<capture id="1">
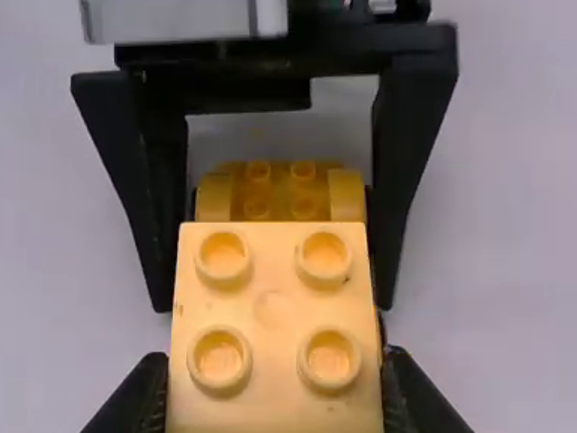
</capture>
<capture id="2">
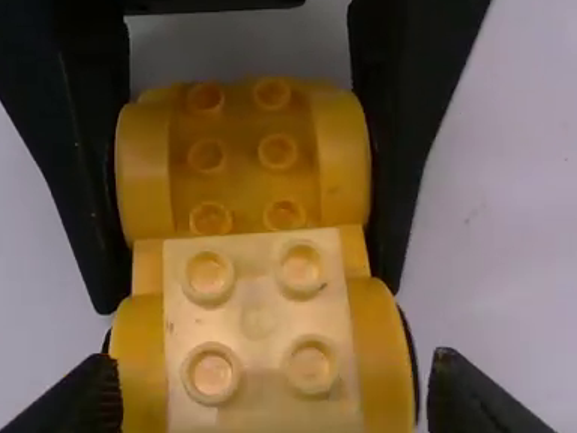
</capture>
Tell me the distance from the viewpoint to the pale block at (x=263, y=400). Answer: The camera is 10.0 cm from the pale block at (x=263, y=400).
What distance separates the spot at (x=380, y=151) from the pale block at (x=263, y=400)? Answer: About 5.3 cm.
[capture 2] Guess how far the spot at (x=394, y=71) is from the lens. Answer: Estimated at 11.0 cm.
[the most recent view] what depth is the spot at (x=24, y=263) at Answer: It's roughly 14.7 cm from the lens.
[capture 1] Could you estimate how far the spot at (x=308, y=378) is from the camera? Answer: Approximately 8.8 cm.
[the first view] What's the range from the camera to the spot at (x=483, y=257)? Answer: 21.4 cm from the camera.
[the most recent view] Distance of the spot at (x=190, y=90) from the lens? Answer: Roughly 12.7 cm from the viewpoint.
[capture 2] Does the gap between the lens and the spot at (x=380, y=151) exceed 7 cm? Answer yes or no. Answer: Yes
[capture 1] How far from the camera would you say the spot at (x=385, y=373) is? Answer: The depth is 8.6 cm.
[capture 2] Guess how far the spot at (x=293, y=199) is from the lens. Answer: The camera is 12.7 cm from the spot at (x=293, y=199).
